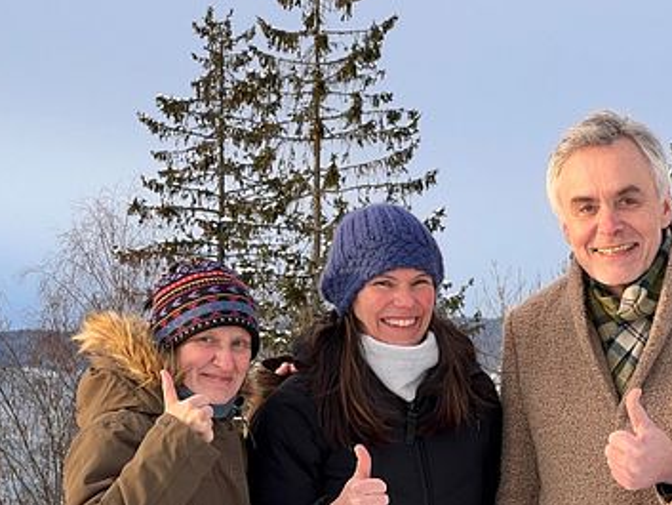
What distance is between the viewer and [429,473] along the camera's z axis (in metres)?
2.64

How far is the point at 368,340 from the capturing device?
2.77 m

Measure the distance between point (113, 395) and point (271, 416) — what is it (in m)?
0.38

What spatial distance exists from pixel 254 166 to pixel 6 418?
7.37 meters

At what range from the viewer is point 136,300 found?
17816 millimetres

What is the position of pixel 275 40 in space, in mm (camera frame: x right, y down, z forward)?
(-877, -3041, 16930)

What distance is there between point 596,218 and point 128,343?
116 centimetres

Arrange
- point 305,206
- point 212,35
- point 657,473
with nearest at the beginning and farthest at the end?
point 657,473
point 305,206
point 212,35

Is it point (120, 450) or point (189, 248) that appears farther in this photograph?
point (189, 248)

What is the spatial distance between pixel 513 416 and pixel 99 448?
0.97 meters

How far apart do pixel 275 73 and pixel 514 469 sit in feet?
47.5

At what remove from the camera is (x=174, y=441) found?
2.50 metres

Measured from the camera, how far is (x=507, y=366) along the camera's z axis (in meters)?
2.84

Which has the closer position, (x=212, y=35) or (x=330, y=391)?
(x=330, y=391)

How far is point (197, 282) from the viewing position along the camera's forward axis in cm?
287

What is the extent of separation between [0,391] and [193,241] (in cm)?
478

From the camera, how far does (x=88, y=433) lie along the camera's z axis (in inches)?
106

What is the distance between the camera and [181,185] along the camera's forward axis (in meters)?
19.5

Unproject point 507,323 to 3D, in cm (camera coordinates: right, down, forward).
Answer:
(43, 18, 289)

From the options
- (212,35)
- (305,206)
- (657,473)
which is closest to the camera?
(657,473)

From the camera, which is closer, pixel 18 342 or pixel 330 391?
pixel 330 391

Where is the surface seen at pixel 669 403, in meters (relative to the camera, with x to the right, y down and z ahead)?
(0.71, 0.32, 2.45)

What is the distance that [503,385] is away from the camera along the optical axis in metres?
2.83
